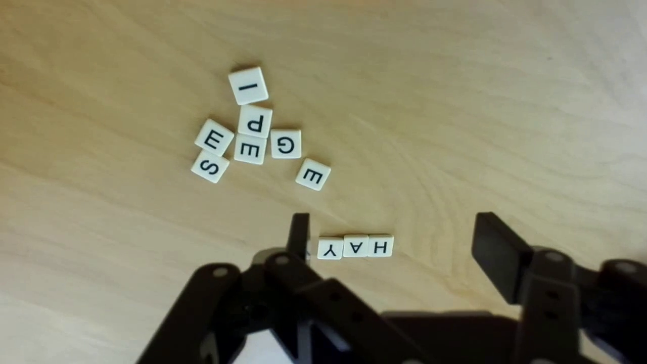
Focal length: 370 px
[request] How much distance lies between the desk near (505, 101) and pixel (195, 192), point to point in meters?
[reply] about 0.209 m
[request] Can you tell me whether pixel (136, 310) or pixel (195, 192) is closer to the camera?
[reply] pixel (195, 192)
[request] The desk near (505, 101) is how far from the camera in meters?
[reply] about 0.229 m
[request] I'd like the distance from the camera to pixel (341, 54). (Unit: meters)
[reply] about 0.211 m
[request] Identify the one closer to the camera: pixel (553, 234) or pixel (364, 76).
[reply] pixel (364, 76)
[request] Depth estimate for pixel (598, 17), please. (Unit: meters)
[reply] about 0.207 m
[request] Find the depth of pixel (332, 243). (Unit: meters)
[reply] about 0.276 m
